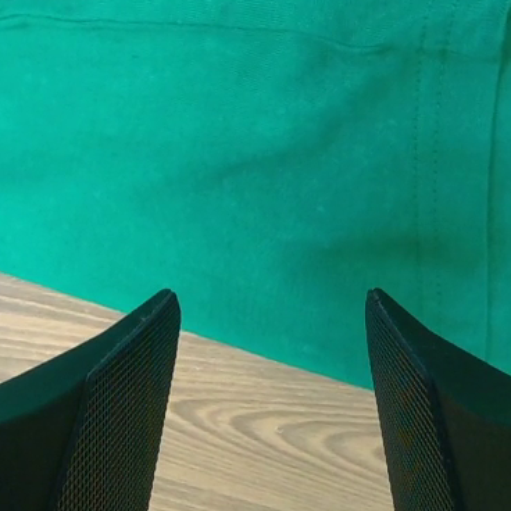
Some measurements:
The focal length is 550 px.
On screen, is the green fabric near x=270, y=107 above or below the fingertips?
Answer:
above
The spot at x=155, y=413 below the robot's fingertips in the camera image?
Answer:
yes
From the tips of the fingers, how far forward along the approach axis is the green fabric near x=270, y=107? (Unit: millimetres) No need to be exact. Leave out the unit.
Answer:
60
